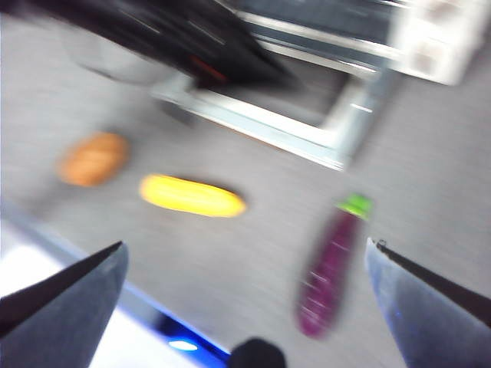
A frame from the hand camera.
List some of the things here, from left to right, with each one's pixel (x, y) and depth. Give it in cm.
brown potato: [98, 157]; 49.2 cm
yellow toy vegetable: [170, 192]; 45.8 cm
purple eggplant: [321, 290]; 37.7 cm

